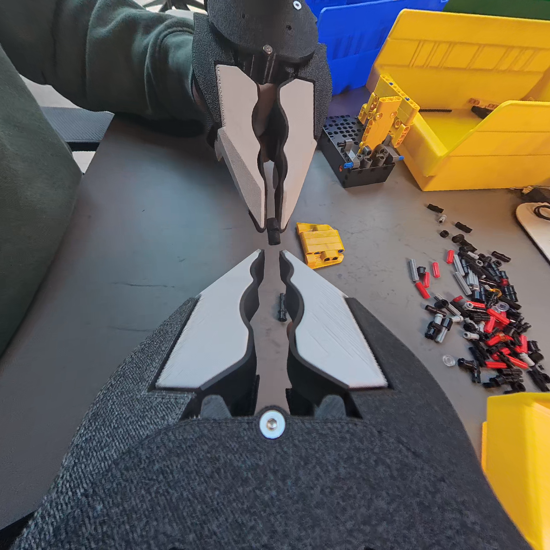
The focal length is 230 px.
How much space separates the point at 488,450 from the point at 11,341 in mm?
313

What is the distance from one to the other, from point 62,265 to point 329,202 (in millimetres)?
258

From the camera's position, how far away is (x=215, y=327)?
0.081 meters

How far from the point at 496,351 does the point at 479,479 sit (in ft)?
0.641

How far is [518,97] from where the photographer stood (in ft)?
1.246

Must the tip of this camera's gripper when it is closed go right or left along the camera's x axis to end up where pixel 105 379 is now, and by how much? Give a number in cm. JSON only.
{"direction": "left", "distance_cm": 11.5}

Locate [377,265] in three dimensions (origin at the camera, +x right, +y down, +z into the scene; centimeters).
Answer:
(9.9, -0.9, 22.2)

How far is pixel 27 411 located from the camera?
0.474 ft

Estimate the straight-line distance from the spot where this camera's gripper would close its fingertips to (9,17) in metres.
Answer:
0.342

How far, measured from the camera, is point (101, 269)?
195mm

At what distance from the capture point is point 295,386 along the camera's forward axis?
78 millimetres

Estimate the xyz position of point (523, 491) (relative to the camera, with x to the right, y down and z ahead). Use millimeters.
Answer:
(117, 102, 108)

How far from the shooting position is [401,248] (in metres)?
0.234

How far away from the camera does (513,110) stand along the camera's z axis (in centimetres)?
19.0

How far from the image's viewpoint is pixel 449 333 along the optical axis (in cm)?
19.5

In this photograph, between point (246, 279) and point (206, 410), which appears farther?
point (246, 279)

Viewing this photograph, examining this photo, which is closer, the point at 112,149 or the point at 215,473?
the point at 215,473

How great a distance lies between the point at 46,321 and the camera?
0.171 metres

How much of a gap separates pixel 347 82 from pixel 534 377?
1.425 feet

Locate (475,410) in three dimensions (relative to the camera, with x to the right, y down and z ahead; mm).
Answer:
(145, 98, 167)

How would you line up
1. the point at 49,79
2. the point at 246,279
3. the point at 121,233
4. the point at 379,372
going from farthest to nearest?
the point at 49,79 → the point at 121,233 → the point at 246,279 → the point at 379,372

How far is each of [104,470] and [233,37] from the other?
0.680ft

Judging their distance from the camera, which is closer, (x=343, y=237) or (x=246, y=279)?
(x=246, y=279)

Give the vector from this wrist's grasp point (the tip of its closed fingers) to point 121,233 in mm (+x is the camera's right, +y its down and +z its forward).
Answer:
(-142, -25, 61)

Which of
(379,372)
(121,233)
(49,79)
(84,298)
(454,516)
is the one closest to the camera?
(454,516)

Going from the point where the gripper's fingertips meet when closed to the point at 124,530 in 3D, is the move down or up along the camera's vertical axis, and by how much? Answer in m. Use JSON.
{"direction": "down", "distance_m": 0.056}

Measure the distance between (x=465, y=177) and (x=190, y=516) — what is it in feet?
1.163
